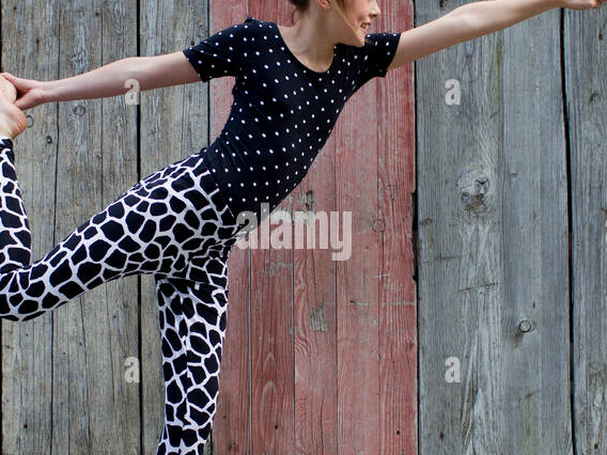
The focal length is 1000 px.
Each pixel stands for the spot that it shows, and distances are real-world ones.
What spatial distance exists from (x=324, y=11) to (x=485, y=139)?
92 centimetres

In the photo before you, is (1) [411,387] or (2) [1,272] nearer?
(2) [1,272]

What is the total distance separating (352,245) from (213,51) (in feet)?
3.04

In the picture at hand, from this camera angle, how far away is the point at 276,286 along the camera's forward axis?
3604 mm

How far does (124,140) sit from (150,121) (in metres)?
0.12

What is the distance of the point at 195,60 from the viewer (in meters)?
3.06

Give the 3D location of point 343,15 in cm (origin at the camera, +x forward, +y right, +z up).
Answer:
(301, 12, 62)

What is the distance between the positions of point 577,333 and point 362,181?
0.95 m

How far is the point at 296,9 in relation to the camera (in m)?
3.11

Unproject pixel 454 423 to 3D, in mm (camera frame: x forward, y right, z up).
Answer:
(3572, 542, -703)

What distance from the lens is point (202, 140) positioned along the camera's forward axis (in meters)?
3.63

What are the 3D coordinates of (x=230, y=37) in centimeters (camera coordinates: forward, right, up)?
(306, -22, 57)

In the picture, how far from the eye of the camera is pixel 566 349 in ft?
11.8

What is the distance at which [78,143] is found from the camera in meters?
3.62

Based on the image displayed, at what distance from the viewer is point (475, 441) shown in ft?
11.7

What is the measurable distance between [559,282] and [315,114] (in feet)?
3.84

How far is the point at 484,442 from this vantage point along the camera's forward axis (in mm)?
3575

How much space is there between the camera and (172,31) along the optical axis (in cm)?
363

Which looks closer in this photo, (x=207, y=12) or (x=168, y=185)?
(x=168, y=185)

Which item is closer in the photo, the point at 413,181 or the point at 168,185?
the point at 168,185

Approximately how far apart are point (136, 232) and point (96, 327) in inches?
30.2
